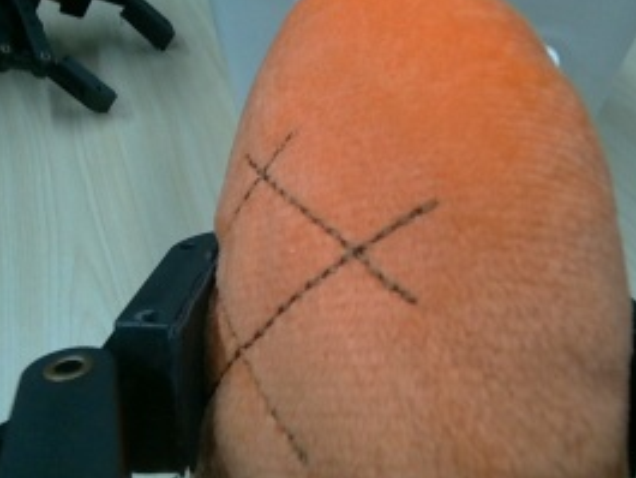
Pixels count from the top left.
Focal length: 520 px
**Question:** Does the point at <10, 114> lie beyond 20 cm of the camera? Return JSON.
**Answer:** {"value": true}

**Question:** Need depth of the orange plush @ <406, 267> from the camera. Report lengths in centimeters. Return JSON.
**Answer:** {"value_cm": 6.0}

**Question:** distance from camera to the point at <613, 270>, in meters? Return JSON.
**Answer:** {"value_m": 0.062}

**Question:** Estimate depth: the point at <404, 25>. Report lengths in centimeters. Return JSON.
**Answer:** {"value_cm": 7.3}

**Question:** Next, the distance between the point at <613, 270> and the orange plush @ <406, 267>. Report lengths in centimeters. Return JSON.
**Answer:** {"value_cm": 2.5}

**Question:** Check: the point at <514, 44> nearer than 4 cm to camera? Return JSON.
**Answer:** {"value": false}

